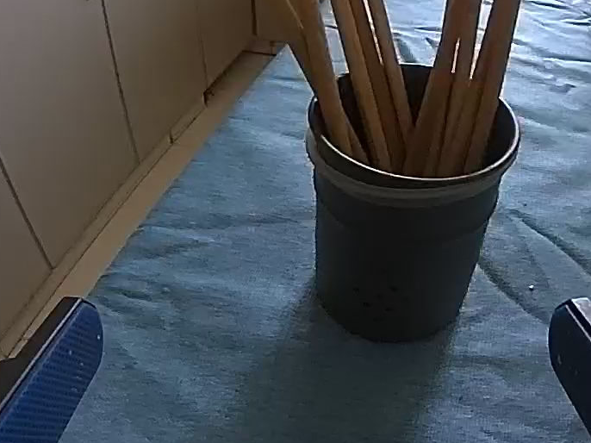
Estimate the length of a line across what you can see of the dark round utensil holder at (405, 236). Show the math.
Real size ≈ 6.8 cm
Opposite edges: (315, 220), (489, 222)
Size in pixels = sqrt((489 - 315)^2 + (222 - 220)^2) = 174 px
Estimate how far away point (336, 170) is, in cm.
18.2
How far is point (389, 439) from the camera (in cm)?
19.0
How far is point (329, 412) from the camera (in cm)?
20.0
